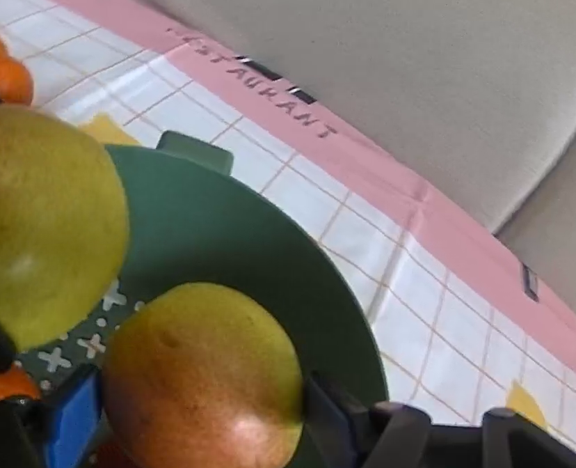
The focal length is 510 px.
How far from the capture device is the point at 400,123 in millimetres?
486

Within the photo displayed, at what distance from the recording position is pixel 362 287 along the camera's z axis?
1.106ft

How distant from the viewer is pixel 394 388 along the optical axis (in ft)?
0.981

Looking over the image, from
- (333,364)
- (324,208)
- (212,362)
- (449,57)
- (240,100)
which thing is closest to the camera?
(212,362)

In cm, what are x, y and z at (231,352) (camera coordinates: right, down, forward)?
(-1.3, 2.9, 12.3)

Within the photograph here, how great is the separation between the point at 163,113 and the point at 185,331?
10.59 inches

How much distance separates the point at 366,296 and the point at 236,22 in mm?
312

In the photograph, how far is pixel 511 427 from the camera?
0.085 metres

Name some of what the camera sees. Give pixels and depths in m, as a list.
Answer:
- bowl [337, 317]: 0.223 m
- green pear [10, 226]: 0.108 m
- red blush [205, 393]: 0.115 m

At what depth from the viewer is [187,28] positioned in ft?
1.546

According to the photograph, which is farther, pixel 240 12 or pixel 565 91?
pixel 240 12

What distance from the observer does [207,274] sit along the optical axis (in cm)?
25.4

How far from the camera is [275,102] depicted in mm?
436

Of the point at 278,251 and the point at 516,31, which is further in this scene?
the point at 516,31

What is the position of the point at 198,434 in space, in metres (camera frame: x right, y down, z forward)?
(-0.020, 0.046, 0.113)

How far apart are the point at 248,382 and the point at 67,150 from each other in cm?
7.4

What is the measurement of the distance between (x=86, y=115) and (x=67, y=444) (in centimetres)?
27.6

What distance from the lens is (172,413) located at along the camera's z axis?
0.372ft
